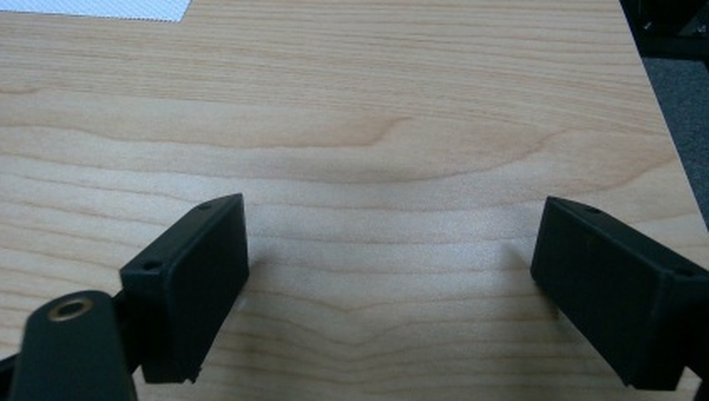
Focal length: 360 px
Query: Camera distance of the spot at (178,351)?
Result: About 2.5 in.
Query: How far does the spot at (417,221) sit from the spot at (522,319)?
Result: About 1.6 in.
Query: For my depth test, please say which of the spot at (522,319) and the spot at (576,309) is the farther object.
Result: The spot at (522,319).
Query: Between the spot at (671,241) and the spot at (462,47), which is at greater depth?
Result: The spot at (462,47).
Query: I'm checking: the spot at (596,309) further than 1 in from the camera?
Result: Yes.
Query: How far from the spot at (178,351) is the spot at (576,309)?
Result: About 3.2 in.
